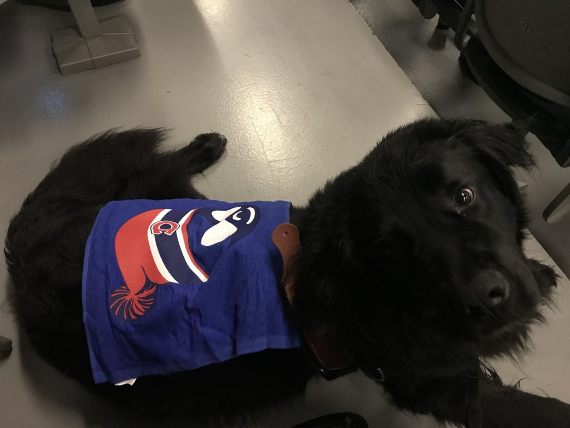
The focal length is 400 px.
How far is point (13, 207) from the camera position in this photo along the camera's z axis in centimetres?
159

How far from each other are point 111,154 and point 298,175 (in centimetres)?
72

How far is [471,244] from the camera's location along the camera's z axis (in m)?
0.76

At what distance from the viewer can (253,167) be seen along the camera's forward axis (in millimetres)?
1692

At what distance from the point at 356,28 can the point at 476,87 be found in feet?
2.22

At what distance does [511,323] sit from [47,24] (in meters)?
2.40

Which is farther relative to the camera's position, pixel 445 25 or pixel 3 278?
pixel 445 25

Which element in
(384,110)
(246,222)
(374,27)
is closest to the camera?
(246,222)

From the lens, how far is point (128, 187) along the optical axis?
51.7 inches

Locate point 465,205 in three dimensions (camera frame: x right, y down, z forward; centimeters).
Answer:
(37, -2, 81)

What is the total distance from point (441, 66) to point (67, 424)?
218 centimetres

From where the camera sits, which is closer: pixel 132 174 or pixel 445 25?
pixel 132 174

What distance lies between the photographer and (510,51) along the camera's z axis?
1.19 meters

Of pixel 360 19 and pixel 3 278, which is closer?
pixel 3 278

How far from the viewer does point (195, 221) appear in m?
1.01

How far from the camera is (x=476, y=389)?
36.6 inches

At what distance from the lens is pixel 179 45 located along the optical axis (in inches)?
78.5

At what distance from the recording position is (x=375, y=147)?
93 cm

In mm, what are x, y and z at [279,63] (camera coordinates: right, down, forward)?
(-29, -742, 1966)

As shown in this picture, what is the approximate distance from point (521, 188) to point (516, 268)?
765 millimetres

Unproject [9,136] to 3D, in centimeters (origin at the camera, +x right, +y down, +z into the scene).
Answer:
(-120, -34, 174)

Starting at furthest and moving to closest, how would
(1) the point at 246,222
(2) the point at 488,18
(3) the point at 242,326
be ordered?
(2) the point at 488,18, (1) the point at 246,222, (3) the point at 242,326

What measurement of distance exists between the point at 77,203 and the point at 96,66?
1040 mm
